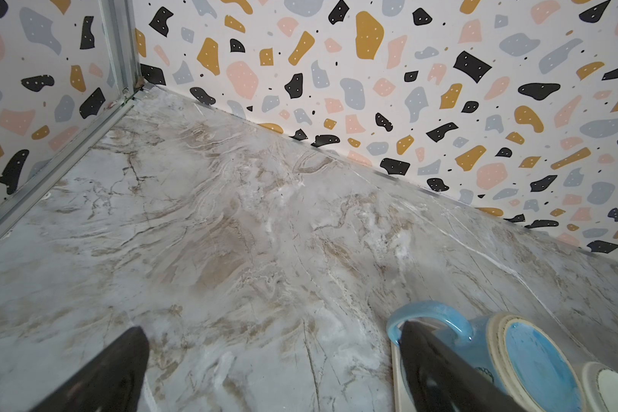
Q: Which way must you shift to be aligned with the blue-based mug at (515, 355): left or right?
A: right
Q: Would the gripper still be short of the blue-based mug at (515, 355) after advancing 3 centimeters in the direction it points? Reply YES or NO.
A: YES
